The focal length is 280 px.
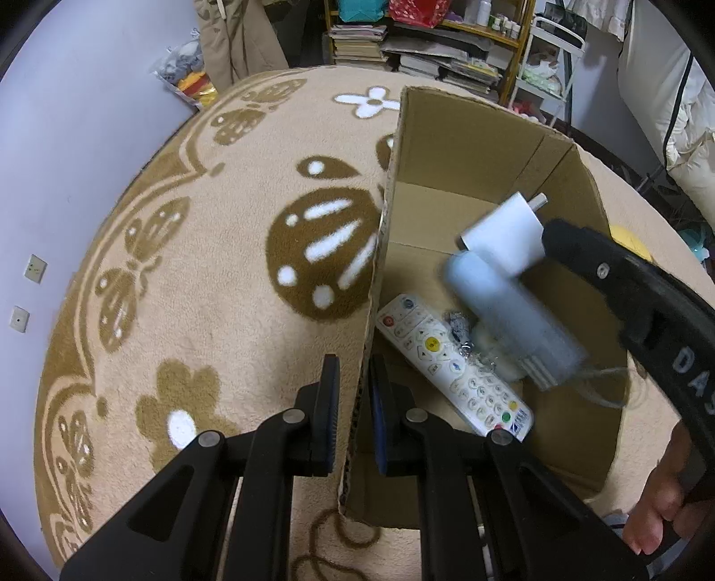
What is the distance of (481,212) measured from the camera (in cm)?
23.6

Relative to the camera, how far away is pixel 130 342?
0.207 metres

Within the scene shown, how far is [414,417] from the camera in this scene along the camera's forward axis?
77mm

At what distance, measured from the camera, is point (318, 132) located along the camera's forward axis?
284mm

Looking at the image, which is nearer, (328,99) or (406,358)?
(406,358)

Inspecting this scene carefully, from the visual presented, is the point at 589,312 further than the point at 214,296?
No

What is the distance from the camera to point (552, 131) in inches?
5.54

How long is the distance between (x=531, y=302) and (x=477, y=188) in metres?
0.134

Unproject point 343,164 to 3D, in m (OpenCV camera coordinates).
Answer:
(-0.010, -0.130, 0.260)

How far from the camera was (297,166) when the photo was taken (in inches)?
10.40

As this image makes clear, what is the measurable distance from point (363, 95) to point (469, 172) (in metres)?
0.219

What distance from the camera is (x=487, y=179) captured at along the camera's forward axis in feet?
0.701

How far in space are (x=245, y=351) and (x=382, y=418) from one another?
157mm

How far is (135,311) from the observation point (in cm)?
21.9

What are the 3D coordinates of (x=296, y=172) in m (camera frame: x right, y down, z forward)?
(-0.058, -0.123, 0.261)

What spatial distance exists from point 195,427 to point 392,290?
0.653 feet

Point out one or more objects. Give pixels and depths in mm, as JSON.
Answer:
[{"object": "white power adapter", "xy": [501, 233], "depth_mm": 182}, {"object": "white remote control", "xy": [452, 362], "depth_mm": 180}, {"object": "open cardboard box", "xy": [452, 143], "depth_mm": 187}]

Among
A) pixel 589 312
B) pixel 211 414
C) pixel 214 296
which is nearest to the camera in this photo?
pixel 589 312
